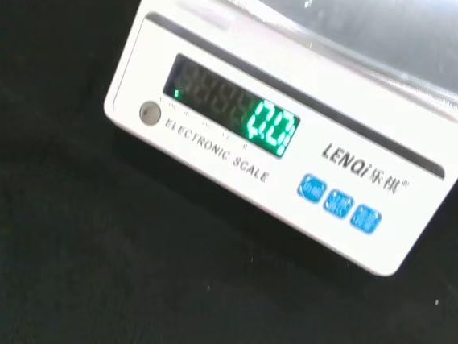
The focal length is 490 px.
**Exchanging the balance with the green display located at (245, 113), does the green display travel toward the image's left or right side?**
right

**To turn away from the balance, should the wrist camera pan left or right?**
left

